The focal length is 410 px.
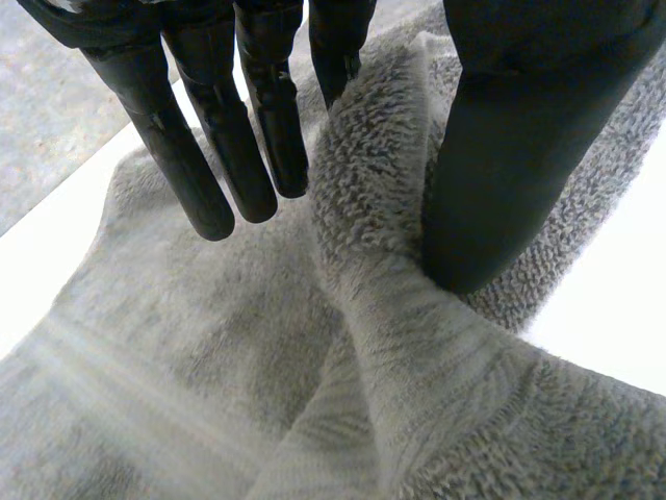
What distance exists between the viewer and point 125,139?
1.805 ft

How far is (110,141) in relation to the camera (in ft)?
1.911

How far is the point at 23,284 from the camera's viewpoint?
38.6 cm

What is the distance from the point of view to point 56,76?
52.6cm

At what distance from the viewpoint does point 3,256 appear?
18.24 inches

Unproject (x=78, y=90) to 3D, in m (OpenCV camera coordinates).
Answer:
(-0.344, -0.220, 0.545)

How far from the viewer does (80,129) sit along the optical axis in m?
0.558

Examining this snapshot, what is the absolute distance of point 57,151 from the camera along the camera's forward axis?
1.796 ft

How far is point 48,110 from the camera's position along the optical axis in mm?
530

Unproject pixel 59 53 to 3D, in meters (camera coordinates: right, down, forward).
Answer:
(-0.354, -0.258, 0.522)

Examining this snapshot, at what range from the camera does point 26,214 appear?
0.541 m
